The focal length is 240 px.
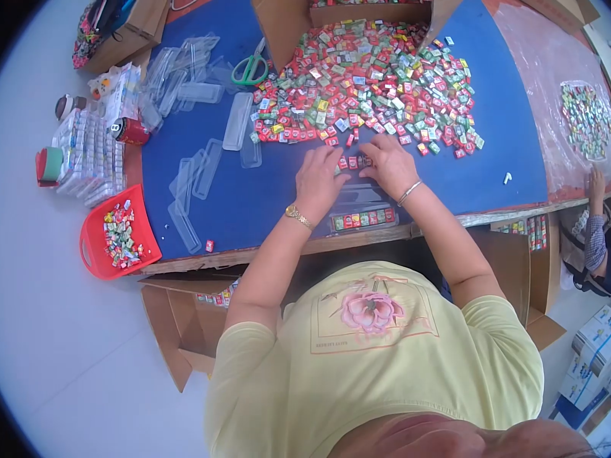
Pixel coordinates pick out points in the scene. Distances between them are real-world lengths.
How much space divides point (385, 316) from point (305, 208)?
22.4cm

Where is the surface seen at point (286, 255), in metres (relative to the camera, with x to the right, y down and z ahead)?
(-0.033, 0.044, 0.396)

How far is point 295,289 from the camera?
42.3 cm

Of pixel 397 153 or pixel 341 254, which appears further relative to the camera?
pixel 341 254

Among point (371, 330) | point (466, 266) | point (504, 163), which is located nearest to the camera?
point (371, 330)

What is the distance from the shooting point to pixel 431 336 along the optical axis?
206 mm

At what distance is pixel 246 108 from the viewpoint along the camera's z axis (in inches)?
18.50

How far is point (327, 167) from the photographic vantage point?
402 mm

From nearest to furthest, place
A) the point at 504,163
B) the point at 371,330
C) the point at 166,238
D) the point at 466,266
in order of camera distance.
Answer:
the point at 371,330, the point at 466,266, the point at 504,163, the point at 166,238

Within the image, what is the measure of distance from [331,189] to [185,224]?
1.204 feet

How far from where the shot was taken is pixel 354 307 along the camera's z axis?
10.85 inches

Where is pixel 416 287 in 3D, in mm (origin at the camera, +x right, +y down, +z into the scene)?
(147, 79, 284)

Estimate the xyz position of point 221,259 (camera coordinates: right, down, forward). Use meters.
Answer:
(-0.190, 0.068, 0.505)

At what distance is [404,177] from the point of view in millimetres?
365

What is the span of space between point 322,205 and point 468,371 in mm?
332

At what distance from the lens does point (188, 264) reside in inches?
20.78

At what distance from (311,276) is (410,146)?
338mm

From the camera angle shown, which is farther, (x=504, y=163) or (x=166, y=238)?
(x=166, y=238)

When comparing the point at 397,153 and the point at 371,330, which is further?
the point at 397,153

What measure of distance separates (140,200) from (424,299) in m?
0.696

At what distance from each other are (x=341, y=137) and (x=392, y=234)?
0.224m

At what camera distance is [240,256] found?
1.613 ft

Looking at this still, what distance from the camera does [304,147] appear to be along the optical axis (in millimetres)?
479
